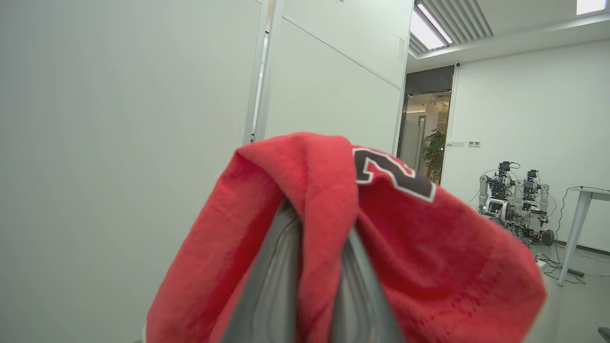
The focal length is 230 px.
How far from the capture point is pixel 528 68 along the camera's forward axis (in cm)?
305.5

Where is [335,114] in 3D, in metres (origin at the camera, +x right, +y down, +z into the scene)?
(0.154, -0.243, 1.165)

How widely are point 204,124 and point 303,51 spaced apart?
1.767ft

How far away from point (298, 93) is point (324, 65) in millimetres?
222

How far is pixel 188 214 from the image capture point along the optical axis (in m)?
0.741

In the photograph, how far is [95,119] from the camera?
0.563 meters

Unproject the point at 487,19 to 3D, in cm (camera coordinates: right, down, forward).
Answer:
(237.8, -186.5, 292.9)

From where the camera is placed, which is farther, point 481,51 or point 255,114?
point 481,51

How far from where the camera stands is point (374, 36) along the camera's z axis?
132.9 cm

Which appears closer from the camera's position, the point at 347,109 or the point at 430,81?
the point at 347,109

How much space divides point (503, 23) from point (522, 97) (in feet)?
3.353

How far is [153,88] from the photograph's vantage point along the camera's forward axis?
25.22 inches

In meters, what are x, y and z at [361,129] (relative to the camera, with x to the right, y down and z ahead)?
(0.321, -0.186, 1.316)

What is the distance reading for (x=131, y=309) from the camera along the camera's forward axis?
0.655 m

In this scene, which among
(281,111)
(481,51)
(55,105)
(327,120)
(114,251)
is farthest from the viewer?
(481,51)

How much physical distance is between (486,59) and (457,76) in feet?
1.436

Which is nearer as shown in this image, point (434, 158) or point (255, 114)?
point (255, 114)

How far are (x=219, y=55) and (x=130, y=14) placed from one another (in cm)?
24.9

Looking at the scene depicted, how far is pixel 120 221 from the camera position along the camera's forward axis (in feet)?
2.041

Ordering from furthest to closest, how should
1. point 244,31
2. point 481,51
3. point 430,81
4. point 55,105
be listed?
point 430,81 > point 481,51 > point 244,31 > point 55,105

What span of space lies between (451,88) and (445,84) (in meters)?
0.142

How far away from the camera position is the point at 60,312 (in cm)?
54.5

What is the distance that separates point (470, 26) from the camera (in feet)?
10.138
